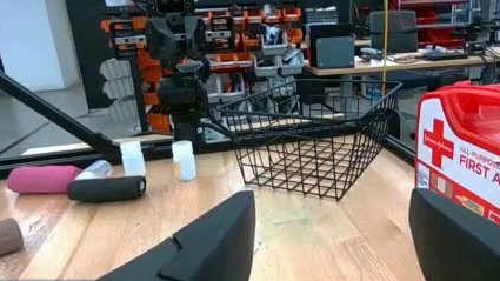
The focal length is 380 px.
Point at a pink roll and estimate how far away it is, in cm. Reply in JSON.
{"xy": [46, 179], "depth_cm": 59.7}
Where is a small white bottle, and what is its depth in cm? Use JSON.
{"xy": [98, 171], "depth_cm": 61.0}
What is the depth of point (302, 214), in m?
0.499
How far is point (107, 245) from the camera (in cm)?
45.5
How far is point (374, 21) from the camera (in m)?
3.441
